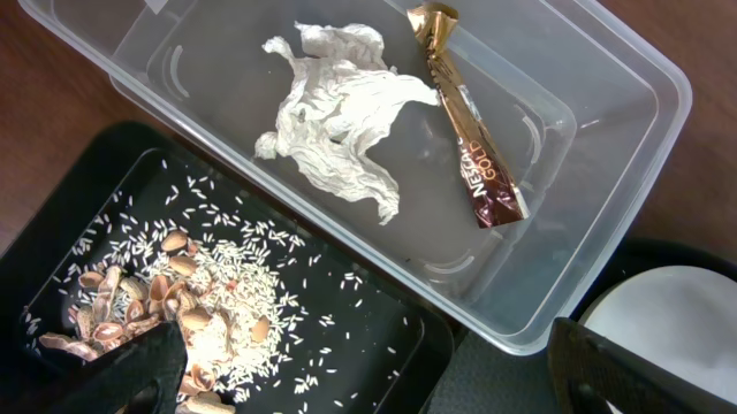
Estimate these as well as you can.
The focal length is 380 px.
Relative to my fingers, the shallow black tray at 119,168 is on my left.
The sideways and vertical offset from the gripper's axis to the white tissue is 0.5 in left and 1.2 in up.
The horizontal offset in the image from the tool tip to the gold-brown wrapper is 3.7 in right.
